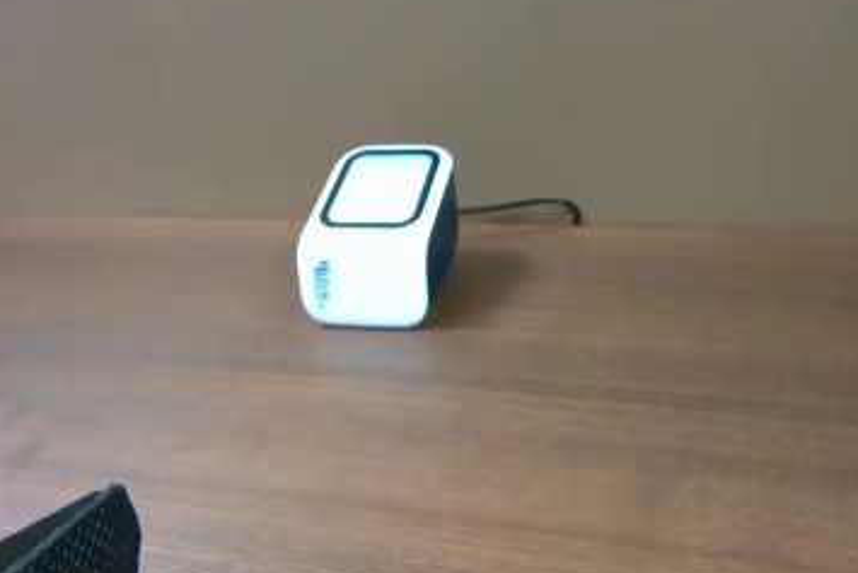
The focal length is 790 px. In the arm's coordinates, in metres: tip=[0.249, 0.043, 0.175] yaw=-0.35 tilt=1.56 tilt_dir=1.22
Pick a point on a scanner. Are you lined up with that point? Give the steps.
Scanner: at (380, 235)
Going straight down, the gripper lands: below the picture
Offset right in the picture ≈ -0.098 m
Offset up in the picture ≈ 0.391 m
Picture right, in the arm's axes = (cos(yaw), sin(yaw)) = (cos(-0.35), sin(-0.35)) = (0.939, -0.343)
Picture up, in the arm's axes = (-sin(yaw), cos(yaw)) = (0.343, 0.939)
Move = offset right · picture right + offset up · picture up = -0.098 · (0.939, -0.343) + 0.391 · (0.343, 0.939) = (0.042, 0.401) m
New position = tip + move = (0.249, 0.043) + (0.042, 0.401) = (0.291, 0.444) m
Distance to move = √(0.042² + 0.401²) = 0.403 m
Lined up (within 0.02 m)? 0.403 ≥ 0.02, so no
